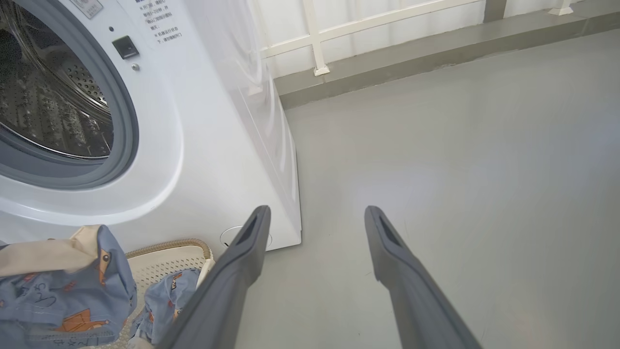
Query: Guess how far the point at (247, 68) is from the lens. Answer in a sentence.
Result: In this image, the depth of the point at (247, 68) is roughly 41.3 cm.
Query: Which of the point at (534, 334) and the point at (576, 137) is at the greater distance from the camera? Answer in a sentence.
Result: For the point at (534, 334) versus the point at (576, 137), the deeper object is the point at (576, 137).
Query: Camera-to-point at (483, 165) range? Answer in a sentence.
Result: The depth of the point at (483, 165) is 58.3 cm.
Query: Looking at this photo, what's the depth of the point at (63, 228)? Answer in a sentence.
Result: The point at (63, 228) lies at roughly 41.9 cm from the camera.
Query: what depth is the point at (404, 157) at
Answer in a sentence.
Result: The point at (404, 157) appears at a camera distance of 67.4 cm.
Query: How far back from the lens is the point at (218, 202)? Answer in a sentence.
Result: The camera's distance to the point at (218, 202) comes out to 41.6 cm.
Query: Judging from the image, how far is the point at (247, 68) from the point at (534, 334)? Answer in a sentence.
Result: Between the point at (247, 68) and the point at (534, 334), the distance is 60.6 cm.
